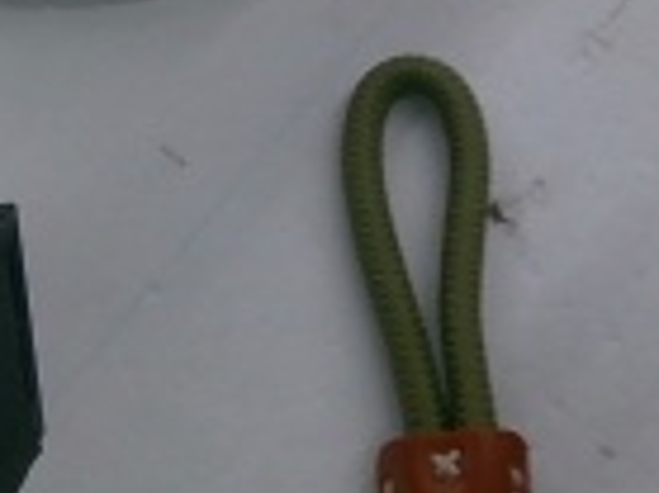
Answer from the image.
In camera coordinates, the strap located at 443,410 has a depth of 6.5 in.
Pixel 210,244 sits 6.9 in from the camera.
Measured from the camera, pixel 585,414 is 6.6 in away.
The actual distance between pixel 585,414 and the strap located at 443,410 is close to 1.0 in.
